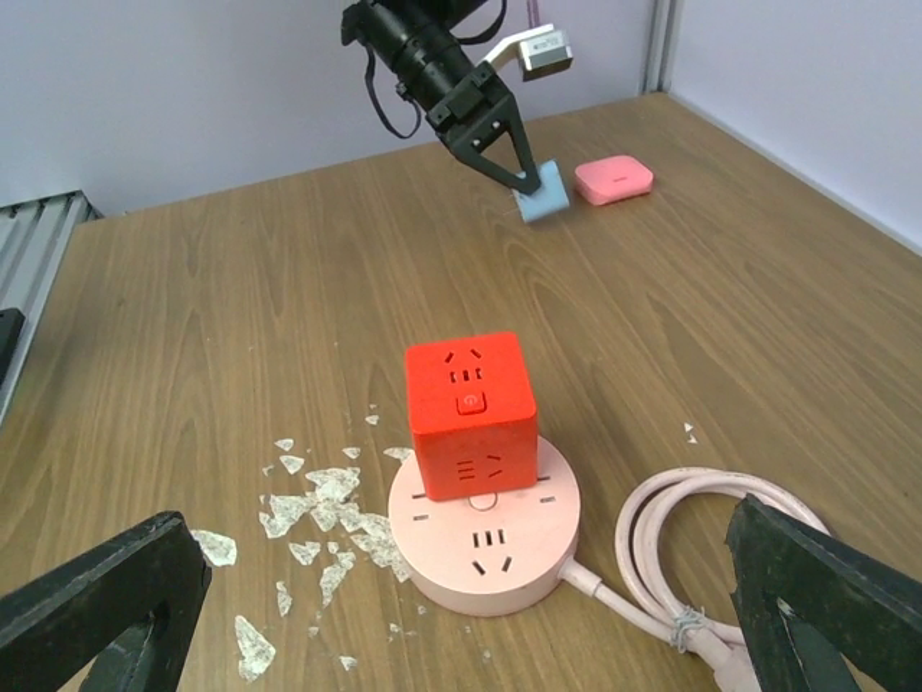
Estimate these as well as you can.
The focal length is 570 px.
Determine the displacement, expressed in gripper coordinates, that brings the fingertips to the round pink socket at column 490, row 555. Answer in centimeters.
Right 1.3 centimeters, down 13.8 centimeters and forward 12.8 centimeters
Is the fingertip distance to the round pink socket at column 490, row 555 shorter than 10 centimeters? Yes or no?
No
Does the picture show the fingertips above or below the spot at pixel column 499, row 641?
Above
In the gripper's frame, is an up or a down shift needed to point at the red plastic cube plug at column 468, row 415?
Down
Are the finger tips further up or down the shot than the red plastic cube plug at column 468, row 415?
Down
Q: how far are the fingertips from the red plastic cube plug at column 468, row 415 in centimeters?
Around 16.2 centimeters
